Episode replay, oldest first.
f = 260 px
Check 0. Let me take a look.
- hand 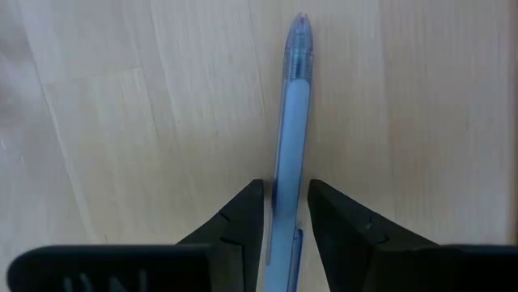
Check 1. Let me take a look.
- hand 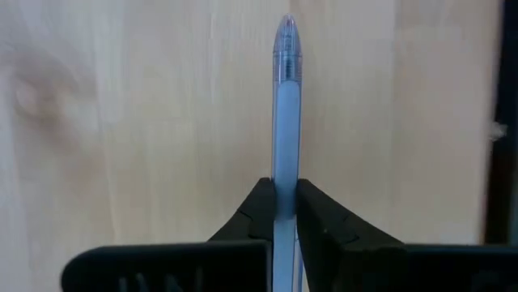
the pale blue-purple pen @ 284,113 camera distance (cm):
10.1
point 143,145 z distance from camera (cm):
13.3
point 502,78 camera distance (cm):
12.5
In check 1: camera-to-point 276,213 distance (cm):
10.2
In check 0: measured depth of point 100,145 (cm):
11.7
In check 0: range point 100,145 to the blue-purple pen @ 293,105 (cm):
8.7
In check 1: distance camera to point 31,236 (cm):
14.0
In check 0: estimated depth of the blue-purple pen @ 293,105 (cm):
10.0
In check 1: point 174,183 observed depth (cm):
13.5
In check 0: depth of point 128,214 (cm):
12.2
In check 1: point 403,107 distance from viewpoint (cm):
12.8
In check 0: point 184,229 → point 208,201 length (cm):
1.8
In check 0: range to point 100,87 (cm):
11.2
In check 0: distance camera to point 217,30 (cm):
10.4
